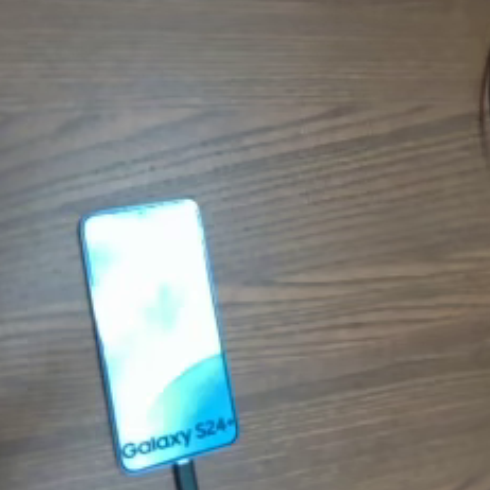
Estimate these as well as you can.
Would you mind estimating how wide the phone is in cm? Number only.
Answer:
7.4
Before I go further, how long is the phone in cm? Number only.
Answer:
15.6
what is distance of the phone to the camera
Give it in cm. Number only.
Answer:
43.1
